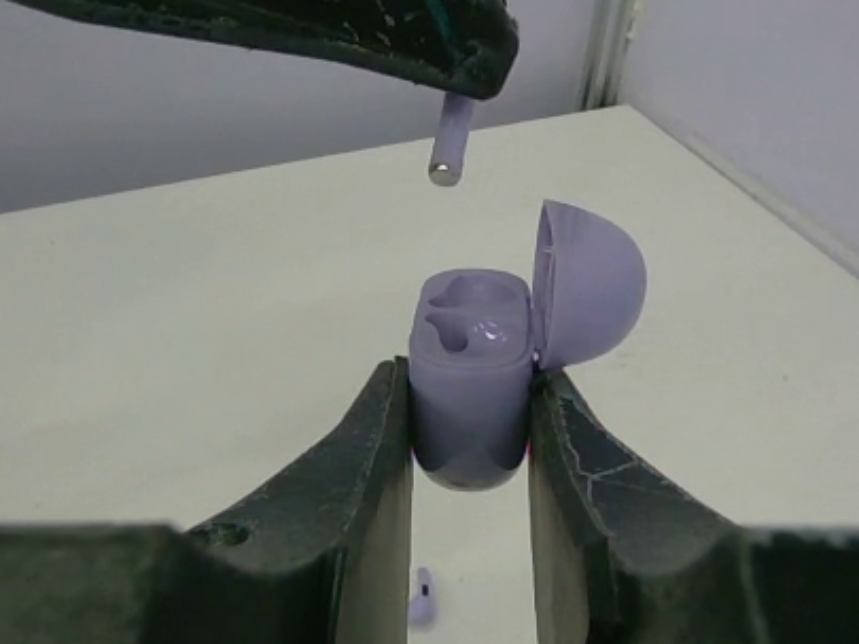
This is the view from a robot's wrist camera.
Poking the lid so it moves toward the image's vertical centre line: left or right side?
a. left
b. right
b
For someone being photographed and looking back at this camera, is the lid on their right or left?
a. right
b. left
b
